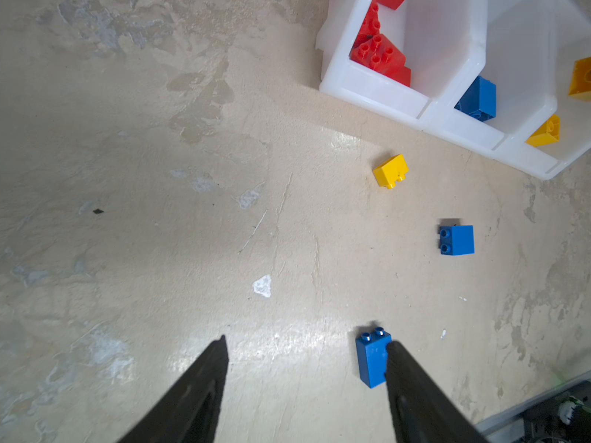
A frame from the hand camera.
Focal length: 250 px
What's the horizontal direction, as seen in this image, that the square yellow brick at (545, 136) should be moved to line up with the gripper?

Left

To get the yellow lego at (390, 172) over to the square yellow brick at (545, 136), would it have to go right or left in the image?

Right

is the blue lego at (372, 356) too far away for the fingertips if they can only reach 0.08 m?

Yes

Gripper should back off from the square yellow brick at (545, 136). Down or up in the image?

Down

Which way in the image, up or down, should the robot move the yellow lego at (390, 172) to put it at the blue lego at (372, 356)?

Down

